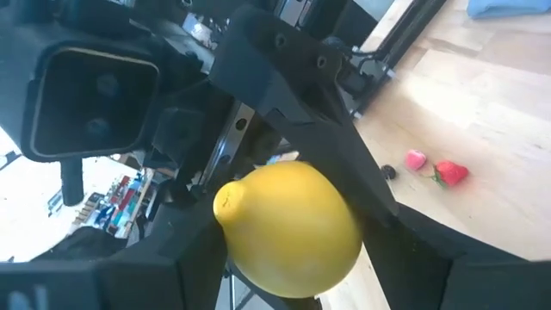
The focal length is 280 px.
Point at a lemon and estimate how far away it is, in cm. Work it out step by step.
Location: (284, 214)
Edge pixels: (259, 169), (320, 293)
Apparent size = √((320 − 259)² + (293 − 169)²) = 138 px
True size ≈ 4.5 cm
Distance = focal length × true size / apparent size = 280 × 4.5 / 138 = 9.1 cm
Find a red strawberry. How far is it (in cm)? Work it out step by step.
Location: (450, 172)
Edge pixels: (444, 185), (454, 163)
Apparent size = √((454 − 444)² + (185 − 163)²) = 24 px
True size ≈ 3.1 cm
Distance = focal length × true size / apparent size = 280 × 3.1 / 24 = 36.2 cm
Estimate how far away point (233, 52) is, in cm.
10.0
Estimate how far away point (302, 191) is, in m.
0.09
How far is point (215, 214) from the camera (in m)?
0.08
